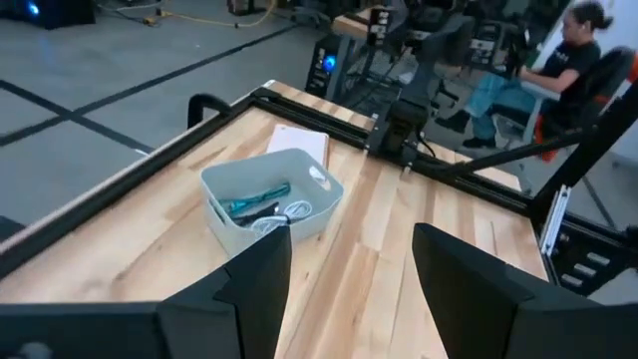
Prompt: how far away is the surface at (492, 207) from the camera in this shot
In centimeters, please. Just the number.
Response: 75.0

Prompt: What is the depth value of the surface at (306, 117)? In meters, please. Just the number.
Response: 0.819

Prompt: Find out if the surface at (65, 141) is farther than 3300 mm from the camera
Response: nope

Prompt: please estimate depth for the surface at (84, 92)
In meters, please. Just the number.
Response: 2.108

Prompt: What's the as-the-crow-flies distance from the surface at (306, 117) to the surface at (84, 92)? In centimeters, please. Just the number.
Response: 204.9

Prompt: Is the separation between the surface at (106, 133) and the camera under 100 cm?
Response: nope

